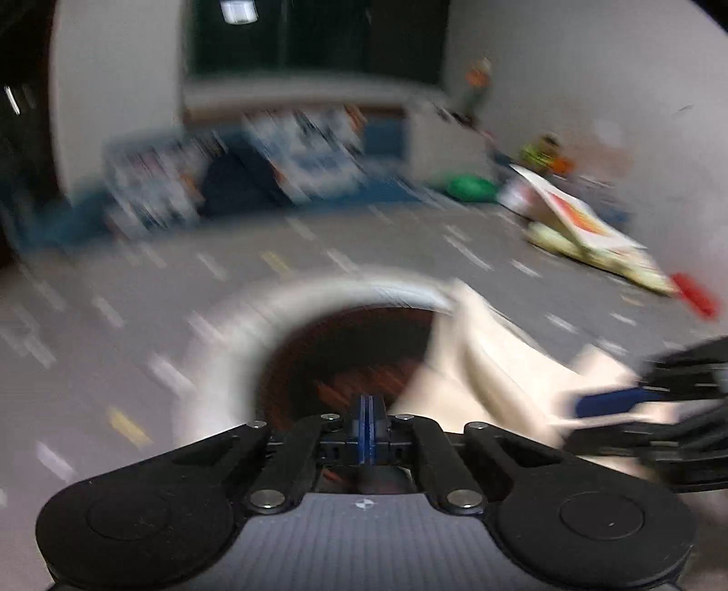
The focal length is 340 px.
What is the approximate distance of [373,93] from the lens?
212.3 centimetres

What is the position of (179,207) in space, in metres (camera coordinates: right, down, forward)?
(-0.846, -0.507, 1.312)

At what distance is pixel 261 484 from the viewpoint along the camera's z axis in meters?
0.064

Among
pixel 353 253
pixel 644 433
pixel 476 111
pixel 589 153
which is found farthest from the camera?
pixel 476 111

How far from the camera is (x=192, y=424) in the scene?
0.213 metres

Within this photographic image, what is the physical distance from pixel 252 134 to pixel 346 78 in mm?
1084

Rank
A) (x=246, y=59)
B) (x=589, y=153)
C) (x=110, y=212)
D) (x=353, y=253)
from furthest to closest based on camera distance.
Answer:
1. (x=246, y=59)
2. (x=589, y=153)
3. (x=110, y=212)
4. (x=353, y=253)

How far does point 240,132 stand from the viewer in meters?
1.440

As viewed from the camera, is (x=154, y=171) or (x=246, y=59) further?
(x=246, y=59)

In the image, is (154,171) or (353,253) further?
(154,171)

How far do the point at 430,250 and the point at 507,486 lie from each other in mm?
413

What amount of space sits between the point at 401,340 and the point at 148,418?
0.226m

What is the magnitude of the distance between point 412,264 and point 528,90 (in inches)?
85.77

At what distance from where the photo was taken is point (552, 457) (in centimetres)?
7.2

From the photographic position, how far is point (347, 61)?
6.843 feet

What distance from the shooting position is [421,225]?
52.1 centimetres

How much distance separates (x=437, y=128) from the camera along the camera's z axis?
69.56 inches

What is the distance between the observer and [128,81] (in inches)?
44.08

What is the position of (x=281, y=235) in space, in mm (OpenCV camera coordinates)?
(-120, -118, 458)

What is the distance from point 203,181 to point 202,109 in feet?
3.455

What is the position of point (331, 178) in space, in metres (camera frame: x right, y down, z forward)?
(-0.177, -0.715, 1.612)

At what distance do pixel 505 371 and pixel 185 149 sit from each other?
5.635ft
